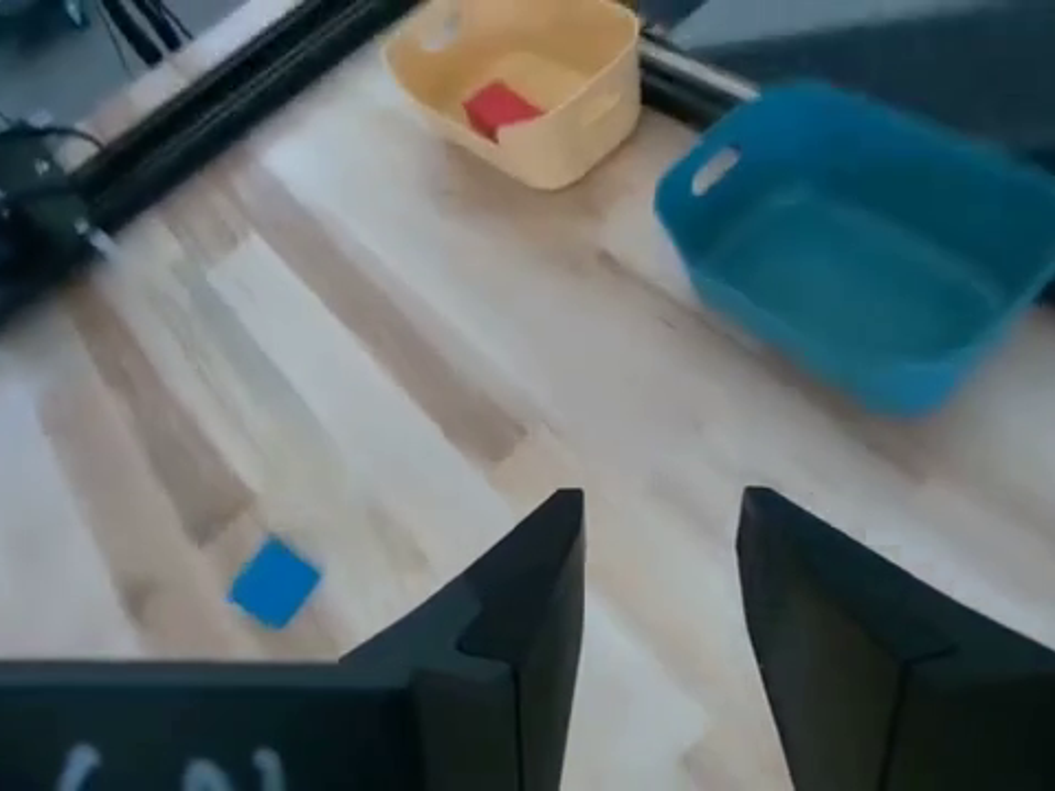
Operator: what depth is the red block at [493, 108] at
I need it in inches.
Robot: 17.8
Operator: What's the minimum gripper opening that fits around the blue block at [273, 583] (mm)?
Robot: 31
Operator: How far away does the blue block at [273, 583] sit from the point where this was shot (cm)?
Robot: 33.0
